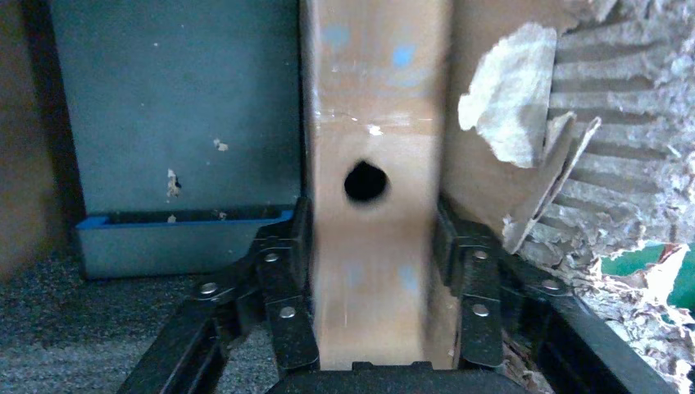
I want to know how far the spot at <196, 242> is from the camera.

24.1 cm

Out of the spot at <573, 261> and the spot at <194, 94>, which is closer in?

The spot at <573, 261>

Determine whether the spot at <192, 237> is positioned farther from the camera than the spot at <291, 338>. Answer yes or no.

Yes

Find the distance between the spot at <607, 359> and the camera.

7.5 cm

